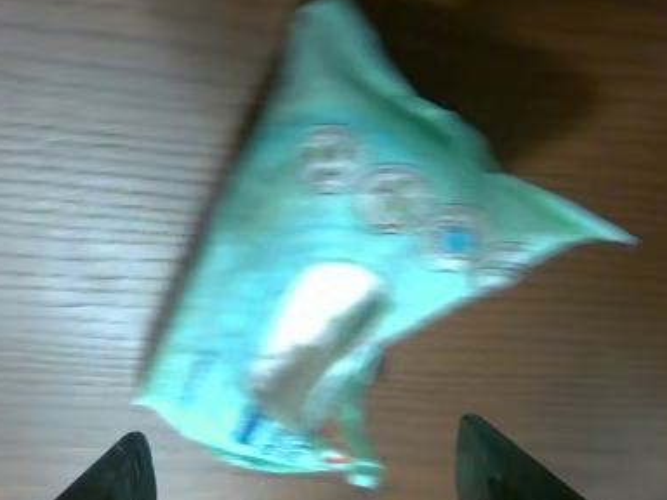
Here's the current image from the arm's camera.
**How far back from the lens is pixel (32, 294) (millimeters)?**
146 millimeters, roughly.

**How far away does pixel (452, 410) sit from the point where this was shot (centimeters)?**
I'd estimate 20.4 centimeters.

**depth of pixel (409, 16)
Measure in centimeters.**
The depth is 13.0 centimeters.

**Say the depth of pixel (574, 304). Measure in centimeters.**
Roughly 18.8 centimeters.

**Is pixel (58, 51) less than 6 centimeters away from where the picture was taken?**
no

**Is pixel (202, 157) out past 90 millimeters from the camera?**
yes

